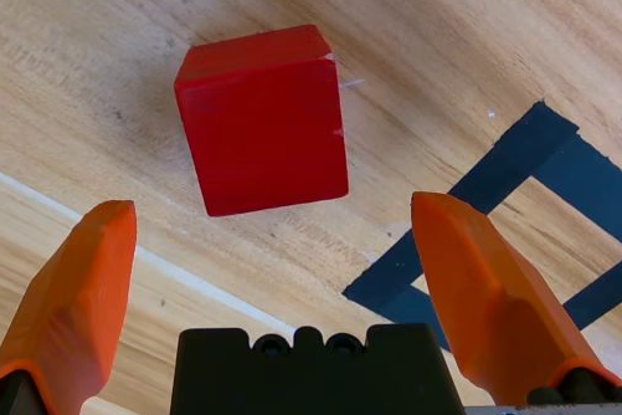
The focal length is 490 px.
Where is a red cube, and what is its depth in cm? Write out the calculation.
Location: (258, 96)
Endpoints: (187, 135), (340, 108)
Size in the image = √((340 - 187)² + (135 - 108)²) = 155 px
Actual size ≈ 3.9 cm
Distance = focal length × actual size / size in the image = 490 × 3.9 / 155 = 12.3 cm
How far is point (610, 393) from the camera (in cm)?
8.2
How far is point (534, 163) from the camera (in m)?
0.17
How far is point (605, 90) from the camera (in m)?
0.16
